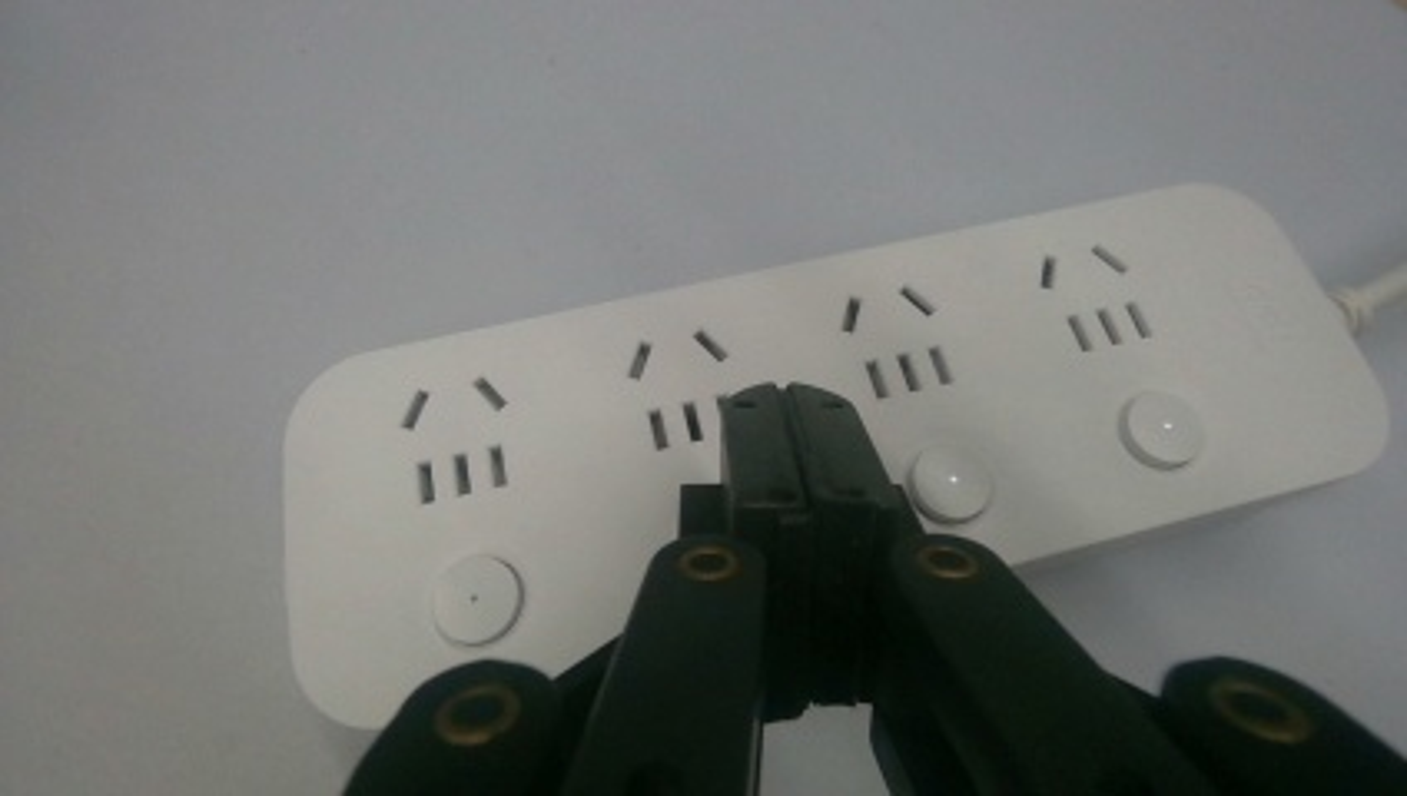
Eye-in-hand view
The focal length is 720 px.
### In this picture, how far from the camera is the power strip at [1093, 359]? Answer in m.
0.136 meters

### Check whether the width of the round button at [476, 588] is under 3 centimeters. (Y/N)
Y

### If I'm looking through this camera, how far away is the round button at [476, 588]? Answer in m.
0.117 meters

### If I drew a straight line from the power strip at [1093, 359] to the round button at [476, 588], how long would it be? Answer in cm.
11.9 centimeters

